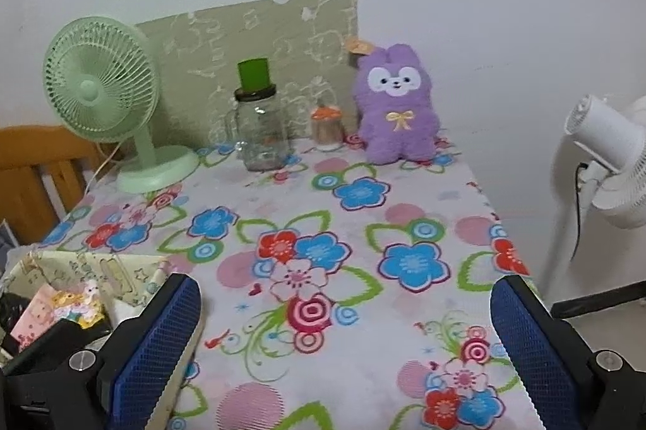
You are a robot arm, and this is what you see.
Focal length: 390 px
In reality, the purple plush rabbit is 12.4 centimeters wide.
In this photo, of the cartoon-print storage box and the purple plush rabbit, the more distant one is the purple plush rabbit.
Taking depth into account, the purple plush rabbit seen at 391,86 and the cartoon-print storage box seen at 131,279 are 49.4 centimeters apart.
